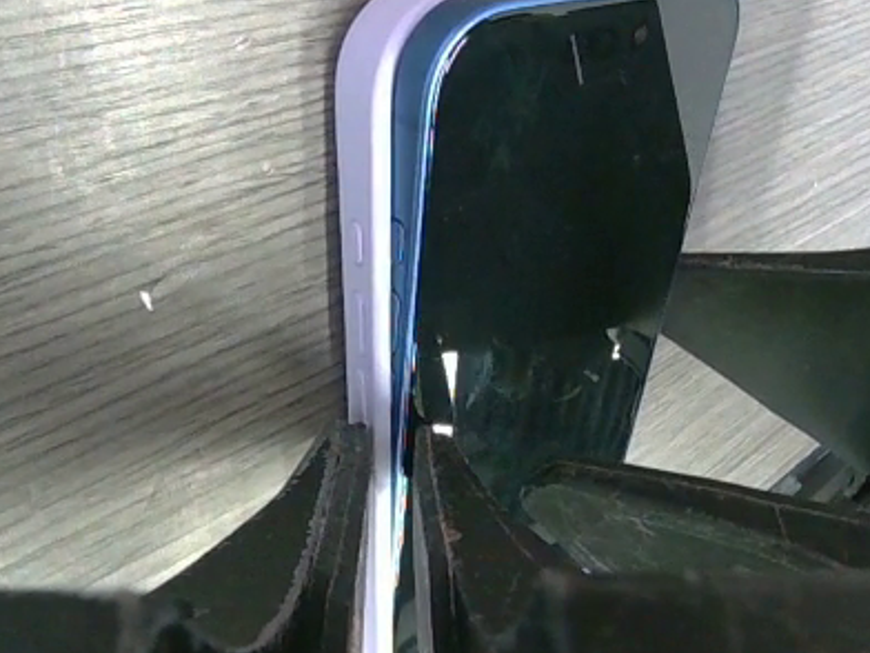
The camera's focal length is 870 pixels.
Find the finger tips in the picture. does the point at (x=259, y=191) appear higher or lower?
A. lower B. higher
B.
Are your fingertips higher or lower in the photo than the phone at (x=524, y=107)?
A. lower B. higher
A.
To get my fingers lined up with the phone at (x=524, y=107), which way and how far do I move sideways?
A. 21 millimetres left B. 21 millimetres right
B.
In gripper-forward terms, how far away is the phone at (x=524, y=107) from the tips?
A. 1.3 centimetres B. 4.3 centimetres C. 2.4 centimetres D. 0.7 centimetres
C.
